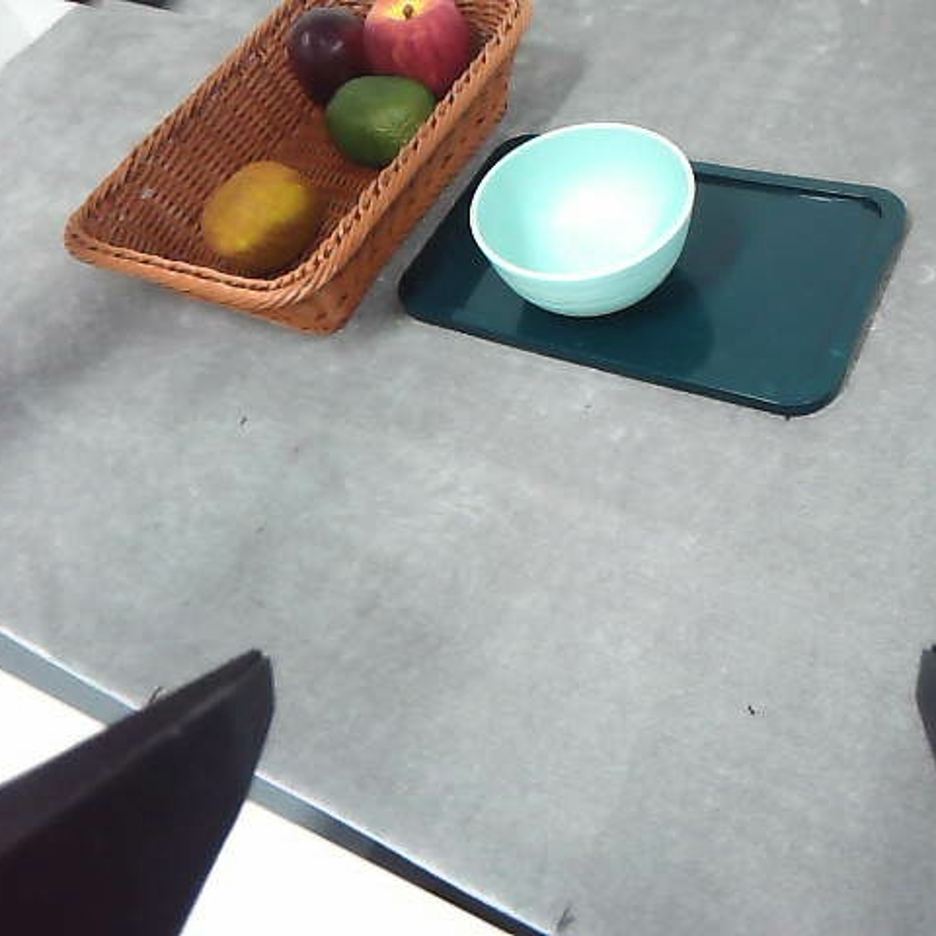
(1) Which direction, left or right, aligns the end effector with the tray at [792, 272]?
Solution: Right
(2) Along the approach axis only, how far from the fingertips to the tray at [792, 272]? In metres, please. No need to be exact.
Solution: 0.39 metres
